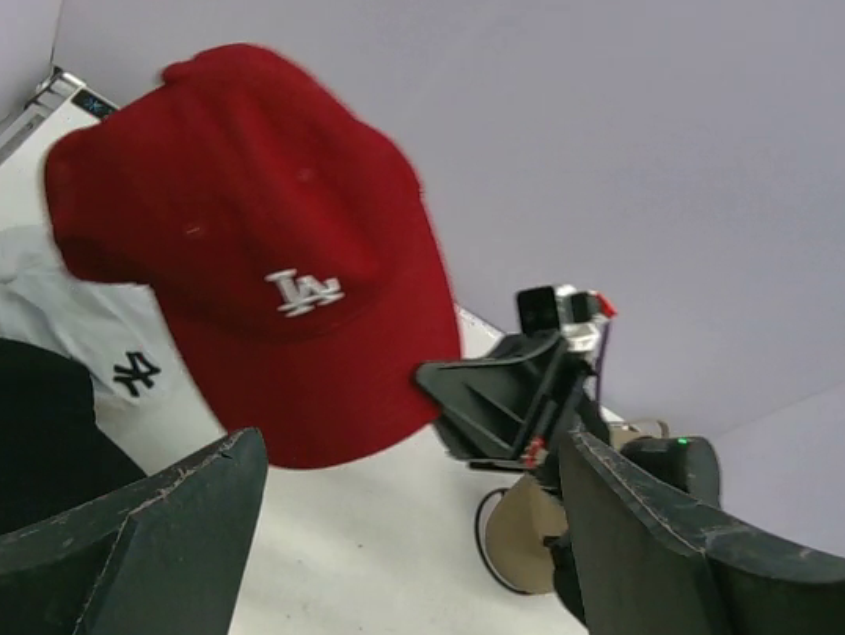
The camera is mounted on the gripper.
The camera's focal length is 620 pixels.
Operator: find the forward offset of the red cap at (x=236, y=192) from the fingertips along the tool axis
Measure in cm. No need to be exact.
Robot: Roughly 16 centimetres ahead of the tips.
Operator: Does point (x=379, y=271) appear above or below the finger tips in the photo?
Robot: In the photo, point (x=379, y=271) is above the finger tips.
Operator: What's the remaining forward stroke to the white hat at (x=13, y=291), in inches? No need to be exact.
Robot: 10 inches or so.
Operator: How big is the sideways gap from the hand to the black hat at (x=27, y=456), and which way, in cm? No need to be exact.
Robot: Estimate: 27 centimetres left.
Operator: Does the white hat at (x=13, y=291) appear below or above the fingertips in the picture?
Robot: In the picture, the white hat at (x=13, y=291) is above the fingertips.
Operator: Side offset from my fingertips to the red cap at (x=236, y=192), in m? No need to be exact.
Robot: That's 0.09 metres left.
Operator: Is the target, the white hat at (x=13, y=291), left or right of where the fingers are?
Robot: Should be left.
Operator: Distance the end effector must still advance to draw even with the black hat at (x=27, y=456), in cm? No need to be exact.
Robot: Close to 13 centimetres.
